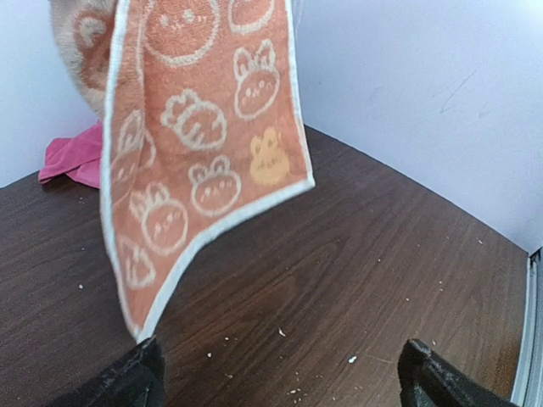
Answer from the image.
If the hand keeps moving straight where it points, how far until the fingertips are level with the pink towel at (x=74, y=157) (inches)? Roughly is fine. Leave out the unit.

11

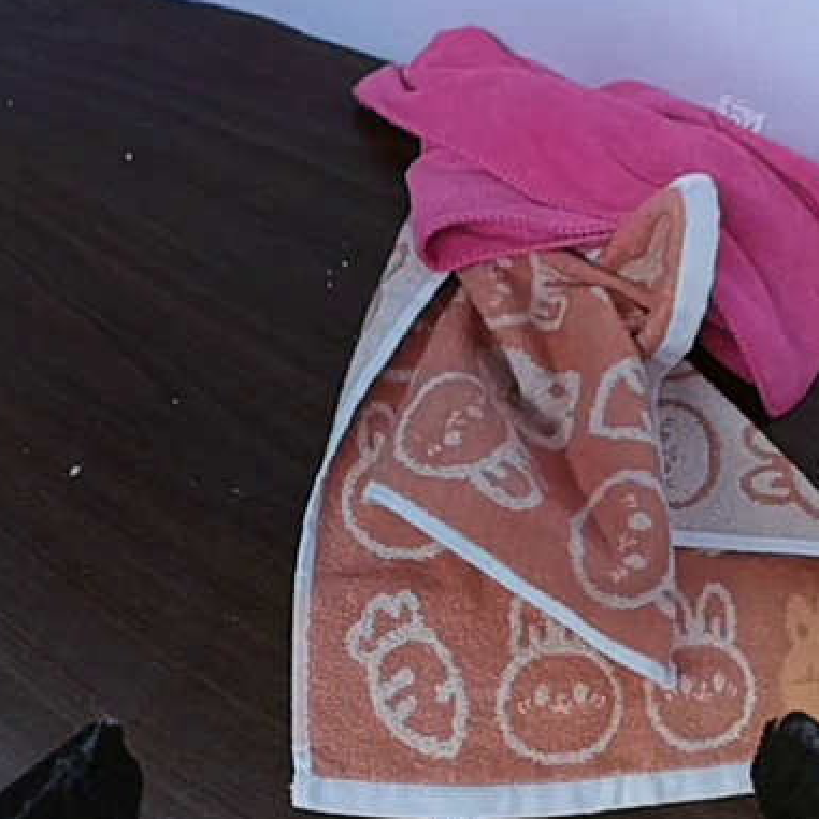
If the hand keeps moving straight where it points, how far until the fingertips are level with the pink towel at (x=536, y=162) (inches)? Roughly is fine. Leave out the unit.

10

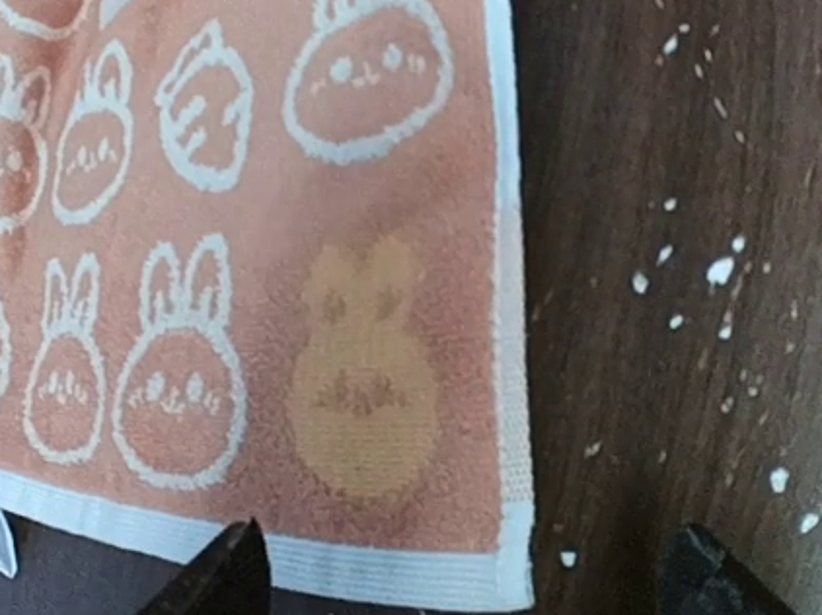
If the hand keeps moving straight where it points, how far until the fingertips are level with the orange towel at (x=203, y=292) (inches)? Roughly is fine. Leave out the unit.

3

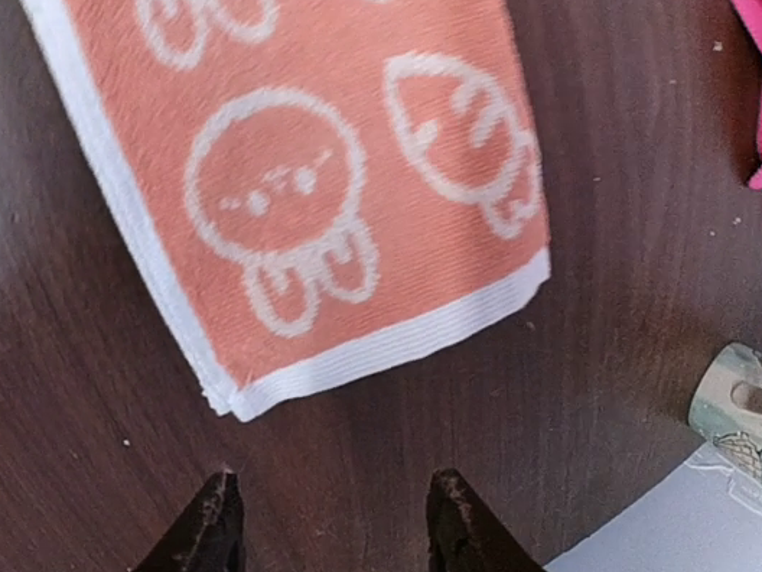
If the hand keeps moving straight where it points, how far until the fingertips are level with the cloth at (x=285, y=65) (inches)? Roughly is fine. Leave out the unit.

3

